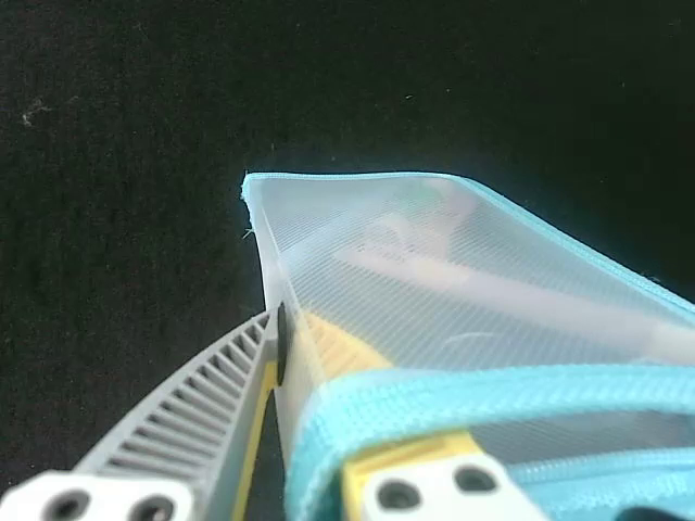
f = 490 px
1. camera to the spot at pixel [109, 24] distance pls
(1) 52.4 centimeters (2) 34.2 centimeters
2
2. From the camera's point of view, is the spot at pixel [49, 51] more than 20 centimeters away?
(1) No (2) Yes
2
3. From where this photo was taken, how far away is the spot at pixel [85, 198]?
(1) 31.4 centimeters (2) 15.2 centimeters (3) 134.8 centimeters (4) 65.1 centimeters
1
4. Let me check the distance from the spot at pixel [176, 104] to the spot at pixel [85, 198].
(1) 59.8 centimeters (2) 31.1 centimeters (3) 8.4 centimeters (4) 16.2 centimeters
3
